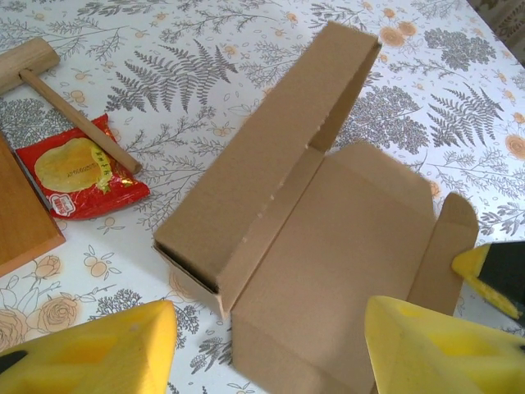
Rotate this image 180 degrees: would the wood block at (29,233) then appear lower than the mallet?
no
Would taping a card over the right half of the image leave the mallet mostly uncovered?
yes
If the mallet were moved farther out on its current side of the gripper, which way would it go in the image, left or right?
left
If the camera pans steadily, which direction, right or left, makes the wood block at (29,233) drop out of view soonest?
right
